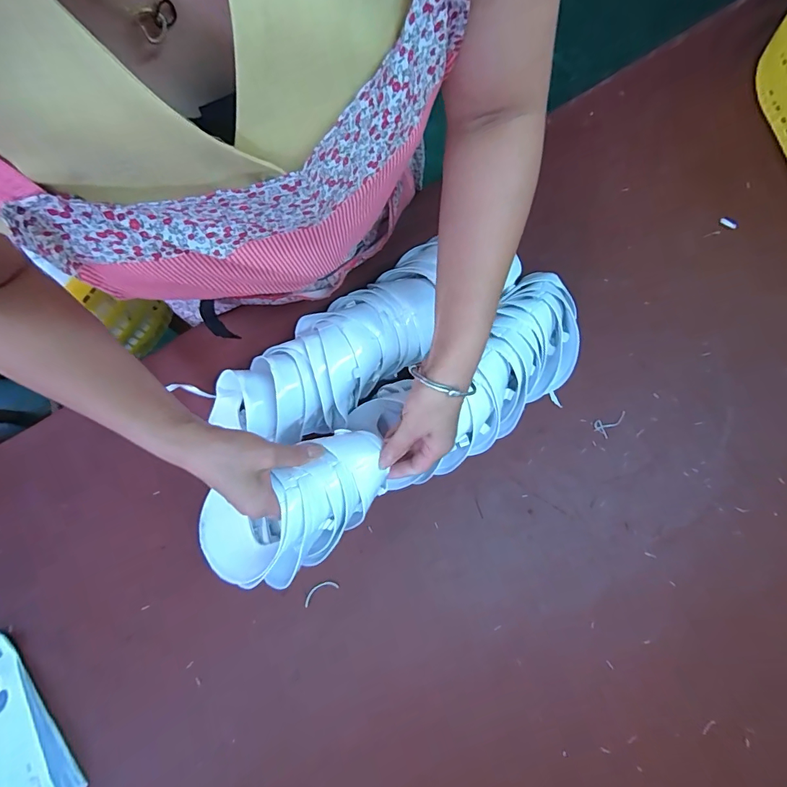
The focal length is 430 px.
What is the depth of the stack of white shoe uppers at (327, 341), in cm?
54.8
